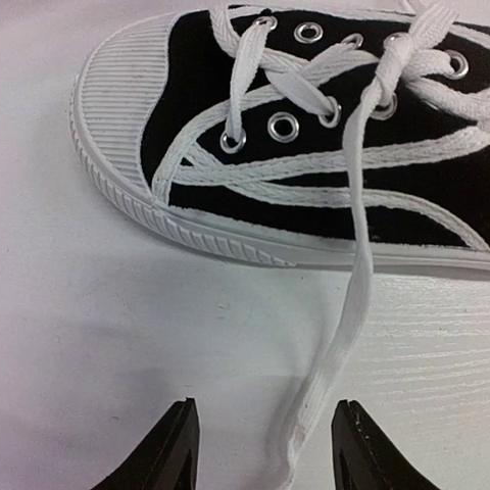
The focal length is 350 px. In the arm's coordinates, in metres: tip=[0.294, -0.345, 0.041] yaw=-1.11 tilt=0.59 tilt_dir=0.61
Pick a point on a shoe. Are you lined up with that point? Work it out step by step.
Shoe: pixel (277, 137)
Where the gripper would land: (281, 380)
Error right in the picture ~ 0.003 m
Error up in the picture ~ 0.079 m
Picture right, in the arm's axes = (cos(yaw), sin(yaw)) = (cos(-1.11), sin(-1.11)) = (0.445, -0.896)
Picture up, in the arm's axes = (-sin(yaw), cos(yaw)) = (0.896, 0.445)
Move = error right * picture right + error up * picture up = 0.003 * (0.445, -0.896) + 0.079 * (0.896, 0.445) = (0.072, 0.032) m
Target = tip + move = (0.294, -0.345) + (0.072, 0.032) = (0.366, -0.313) m
Length of the move = sqrt(0.072**2 + 0.032**2) = 0.079 m
Lined up (within 0.02 m)? 0.079 >= 0.02, so no
